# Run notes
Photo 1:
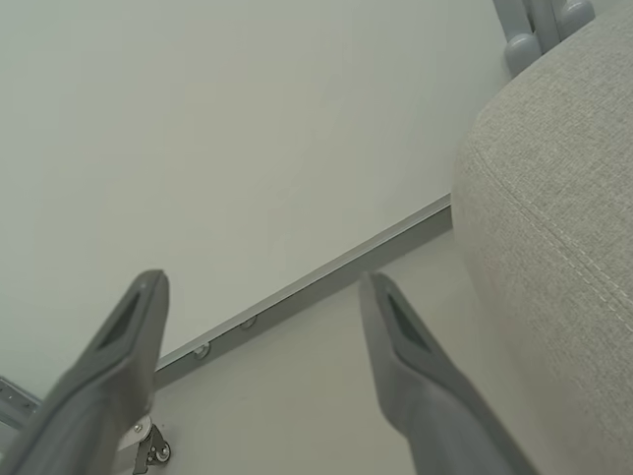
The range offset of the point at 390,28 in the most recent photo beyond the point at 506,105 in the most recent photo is 8.5 in.
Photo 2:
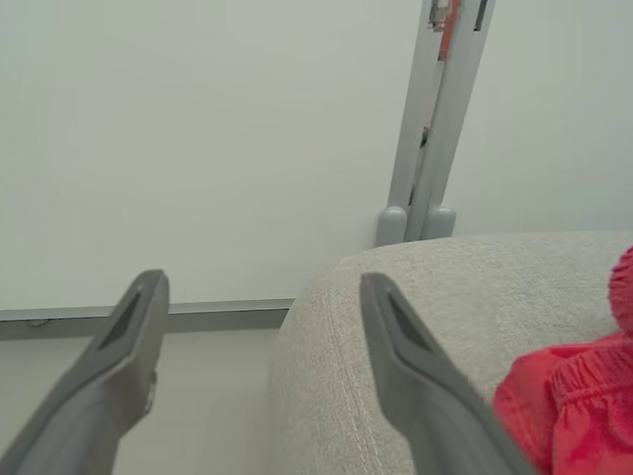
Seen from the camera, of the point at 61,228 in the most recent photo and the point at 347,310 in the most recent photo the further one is the point at 61,228 in the most recent photo.
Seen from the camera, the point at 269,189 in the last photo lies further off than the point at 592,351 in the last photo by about 17.2 in.
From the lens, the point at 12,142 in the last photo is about 21.1 in away.
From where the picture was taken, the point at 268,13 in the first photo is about 21.6 in away.
